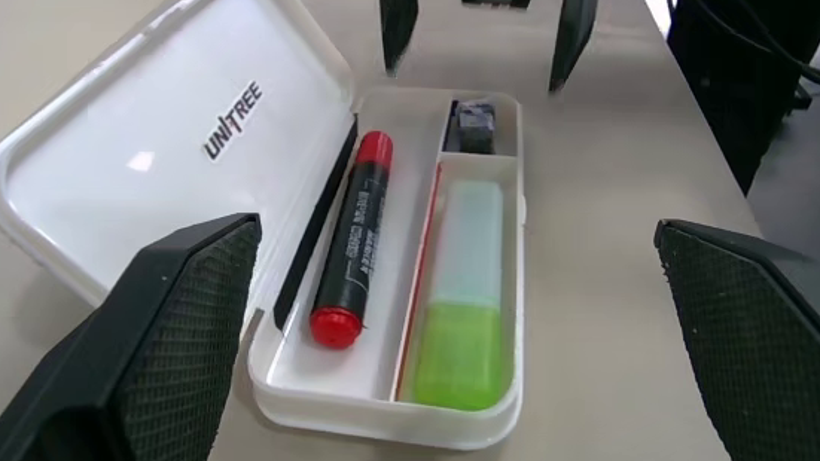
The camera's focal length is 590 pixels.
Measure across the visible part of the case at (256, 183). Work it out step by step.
True size ≈ 15.5 cm
Edge pixels: (74, 82), (523, 332)
Apparent size = √((523 − 74)² + (332 − 82)²) = 514 px
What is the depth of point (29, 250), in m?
0.141
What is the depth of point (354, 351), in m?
0.203
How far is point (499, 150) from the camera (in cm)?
29.2
